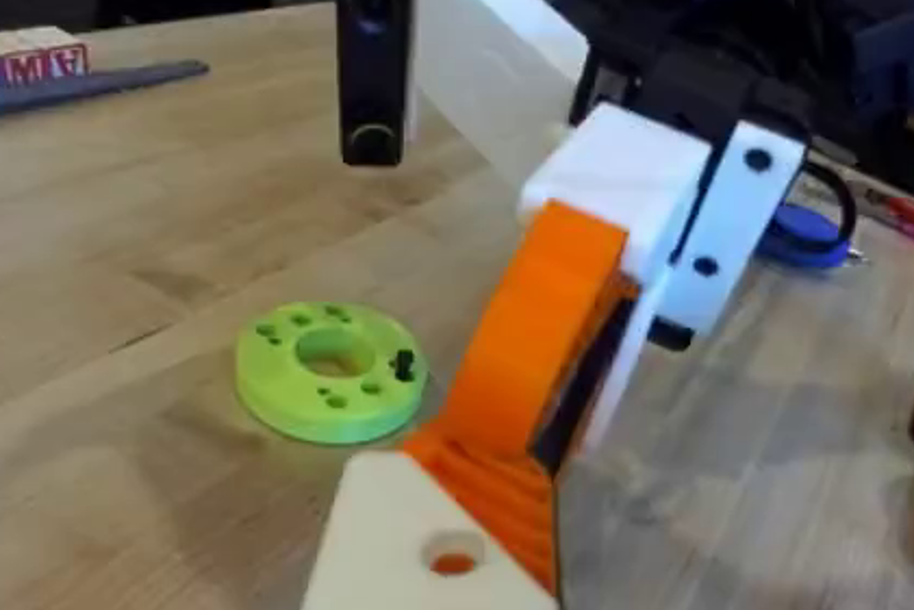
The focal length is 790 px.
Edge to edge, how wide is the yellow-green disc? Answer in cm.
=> Probably around 8.7 centimeters.
